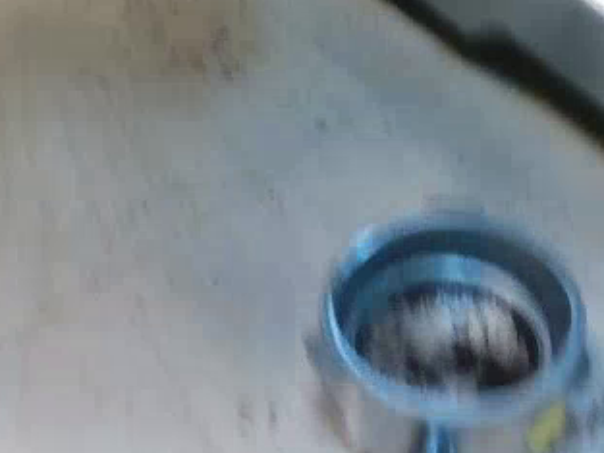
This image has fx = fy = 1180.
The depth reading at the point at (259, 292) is 0.32 m.
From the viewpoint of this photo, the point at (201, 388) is 0.30 m away.
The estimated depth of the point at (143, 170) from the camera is 0.34 m.
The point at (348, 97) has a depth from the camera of 0.36 m.
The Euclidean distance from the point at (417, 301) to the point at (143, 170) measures 0.10 m.
